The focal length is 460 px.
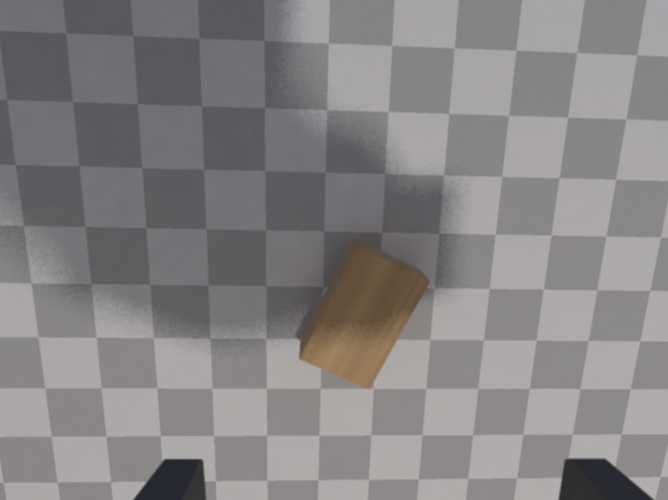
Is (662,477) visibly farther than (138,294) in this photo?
Yes

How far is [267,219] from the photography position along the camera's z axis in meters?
0.15

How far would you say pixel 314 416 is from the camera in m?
0.17

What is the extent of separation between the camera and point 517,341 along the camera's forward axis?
0.533 feet

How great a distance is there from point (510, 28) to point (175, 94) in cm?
10.2

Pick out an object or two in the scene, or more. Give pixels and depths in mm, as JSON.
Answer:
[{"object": "block", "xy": [362, 313], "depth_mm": 143}]

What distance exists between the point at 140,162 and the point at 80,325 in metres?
0.06

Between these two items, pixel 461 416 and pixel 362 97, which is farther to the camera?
pixel 461 416

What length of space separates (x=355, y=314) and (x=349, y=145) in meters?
0.05

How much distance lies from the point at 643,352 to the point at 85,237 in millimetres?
196

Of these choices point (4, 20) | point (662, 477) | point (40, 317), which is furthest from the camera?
point (662, 477)

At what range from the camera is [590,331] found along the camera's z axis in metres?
0.16

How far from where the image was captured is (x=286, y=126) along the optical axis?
0.14 metres

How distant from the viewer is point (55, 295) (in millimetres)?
151

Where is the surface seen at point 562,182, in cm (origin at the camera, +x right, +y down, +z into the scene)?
(7.4, -2.2, 15.0)

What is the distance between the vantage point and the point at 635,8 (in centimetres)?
13.9

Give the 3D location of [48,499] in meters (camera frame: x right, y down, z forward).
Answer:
(-0.105, 0.092, 0.168)

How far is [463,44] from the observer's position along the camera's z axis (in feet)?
0.46
